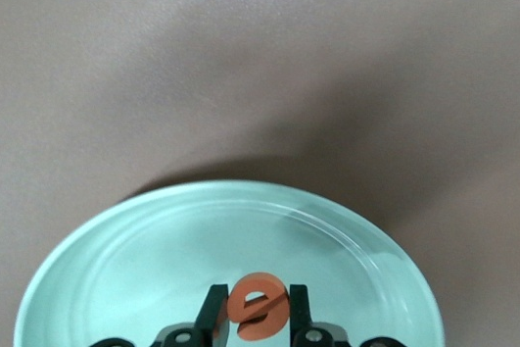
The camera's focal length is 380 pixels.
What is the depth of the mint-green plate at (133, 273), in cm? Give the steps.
Actual span: about 16.3 cm
Edge pixels: (30, 285), (418, 271)
Apparent span = sqrt((418 - 30)^2 + (285 - 271)^2) = 388 px
Depth = focal length * actual span / apparent span = 380 * 16.3 / 388 = 16.0 cm
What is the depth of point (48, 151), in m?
0.164
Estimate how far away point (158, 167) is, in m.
0.168
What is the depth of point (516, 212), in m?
0.185
